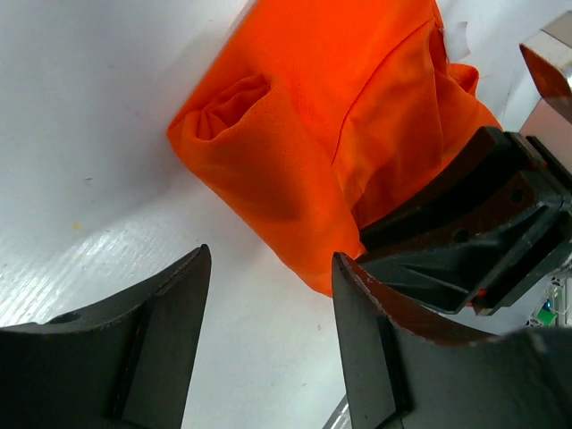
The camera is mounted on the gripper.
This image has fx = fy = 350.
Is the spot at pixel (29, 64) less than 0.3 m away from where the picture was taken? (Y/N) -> Y
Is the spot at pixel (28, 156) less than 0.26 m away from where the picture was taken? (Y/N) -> Y
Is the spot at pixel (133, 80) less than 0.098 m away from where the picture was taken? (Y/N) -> N
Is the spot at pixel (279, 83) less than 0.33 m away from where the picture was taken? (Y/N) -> Y
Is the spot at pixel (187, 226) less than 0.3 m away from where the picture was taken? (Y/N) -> Y
